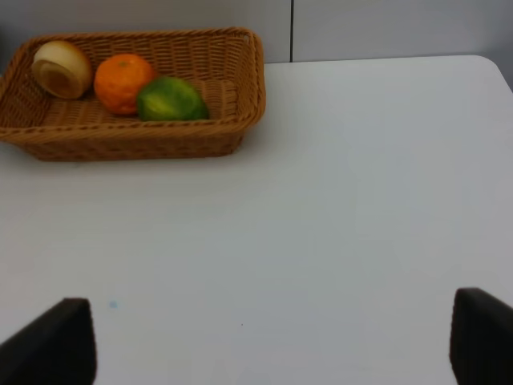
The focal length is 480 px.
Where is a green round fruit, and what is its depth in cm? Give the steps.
Position in the image: (170, 98)
Edge pixels: (137, 98), (201, 98)
Apparent size = 201 - 137 = 64 px
Real size ~ 6.8 cm
Distance from the camera = focal length * real size / apparent size = 480 * 6.8 / 64 = 51.0 cm
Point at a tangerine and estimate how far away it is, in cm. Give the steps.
Position in the image: (123, 74)
Edge pixels: (107, 108), (135, 55)
Apparent size = sqrt((135 - 107)**2 + (108 - 55)**2) = 60 px
Real size ~ 7.2 cm
Distance from the camera = focal length * real size / apparent size = 480 * 7.2 / 60 = 57.6 cm
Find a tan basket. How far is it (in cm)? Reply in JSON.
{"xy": [221, 60], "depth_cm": 62.1}
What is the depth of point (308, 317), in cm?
40.8
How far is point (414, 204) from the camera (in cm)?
48.9
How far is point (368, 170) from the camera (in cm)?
52.3
